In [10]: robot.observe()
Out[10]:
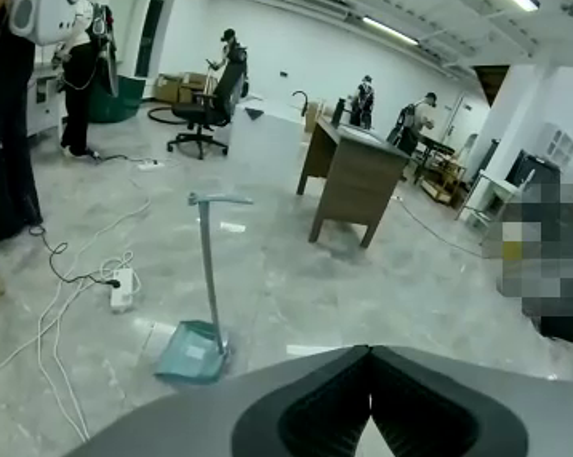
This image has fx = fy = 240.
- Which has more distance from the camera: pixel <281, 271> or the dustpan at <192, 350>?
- pixel <281, 271>
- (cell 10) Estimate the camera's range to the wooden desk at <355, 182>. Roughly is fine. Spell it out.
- one hundred forty-four centimetres
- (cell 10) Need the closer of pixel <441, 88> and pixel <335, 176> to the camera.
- pixel <335, 176>
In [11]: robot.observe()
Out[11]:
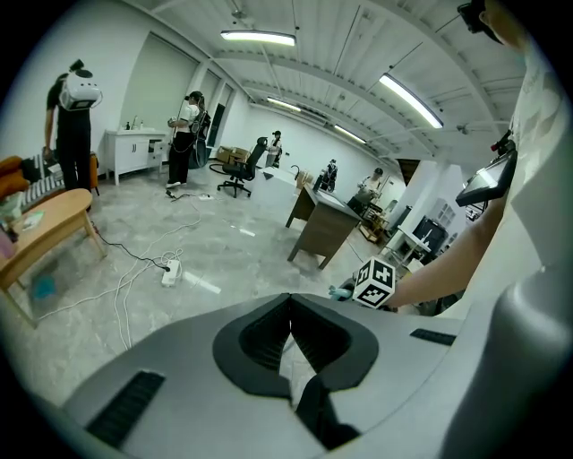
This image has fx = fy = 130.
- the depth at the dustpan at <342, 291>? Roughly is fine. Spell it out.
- thirty-four centimetres
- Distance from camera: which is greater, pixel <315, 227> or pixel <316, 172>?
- pixel <316, 172>
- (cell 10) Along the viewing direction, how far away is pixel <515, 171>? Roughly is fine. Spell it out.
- two hundred thirty centimetres
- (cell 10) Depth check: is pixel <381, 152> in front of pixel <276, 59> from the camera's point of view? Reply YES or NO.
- YES
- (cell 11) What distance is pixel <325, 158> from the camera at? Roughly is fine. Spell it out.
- four hundred eighty-eight centimetres
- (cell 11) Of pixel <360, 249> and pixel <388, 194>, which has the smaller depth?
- pixel <360, 249>
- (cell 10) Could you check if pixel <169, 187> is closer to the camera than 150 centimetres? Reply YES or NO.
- NO
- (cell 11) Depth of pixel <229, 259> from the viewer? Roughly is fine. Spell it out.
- one hundred sixteen centimetres
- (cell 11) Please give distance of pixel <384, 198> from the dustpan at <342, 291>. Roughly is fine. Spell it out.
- five hundred seventy-nine centimetres
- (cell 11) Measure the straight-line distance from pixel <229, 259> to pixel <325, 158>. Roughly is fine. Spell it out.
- five hundred twenty-two centimetres
